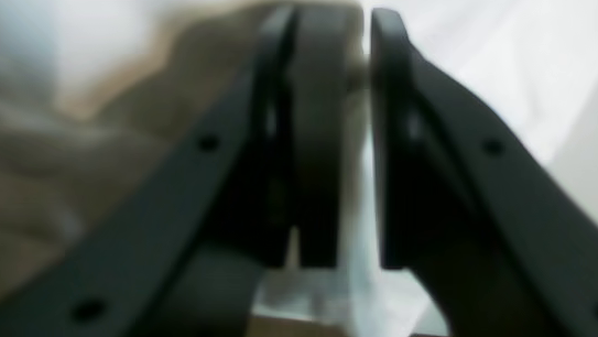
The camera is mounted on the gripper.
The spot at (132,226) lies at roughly 0.07 meters from the camera.
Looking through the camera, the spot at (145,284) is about 0.06 meters away.
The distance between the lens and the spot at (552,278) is 0.06 meters.
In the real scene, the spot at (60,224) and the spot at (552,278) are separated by 0.09 meters, point to point.
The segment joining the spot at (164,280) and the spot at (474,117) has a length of 0.05 meters.
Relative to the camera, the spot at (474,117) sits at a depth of 0.08 meters.
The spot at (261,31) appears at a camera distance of 0.11 meters.
